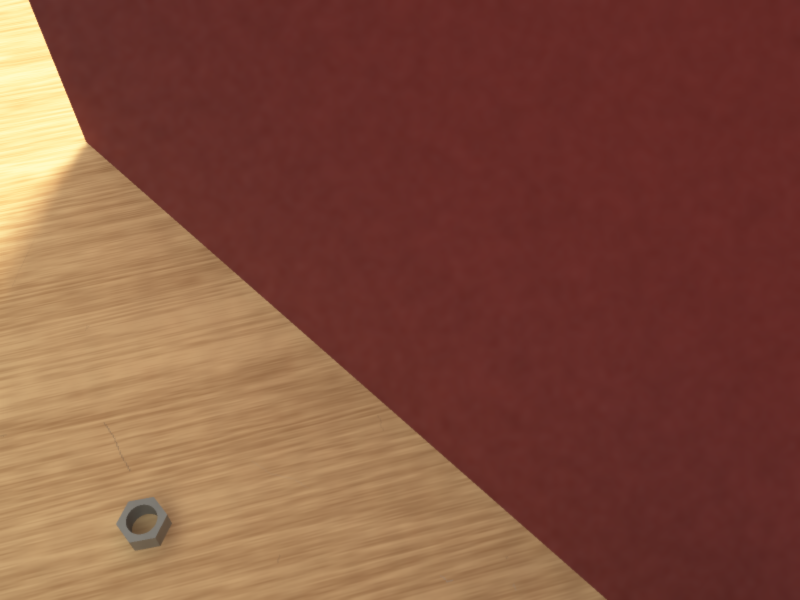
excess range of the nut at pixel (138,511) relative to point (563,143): 8.9 centimeters
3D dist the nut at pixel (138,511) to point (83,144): 12.4 centimeters
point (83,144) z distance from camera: 27.6 centimeters
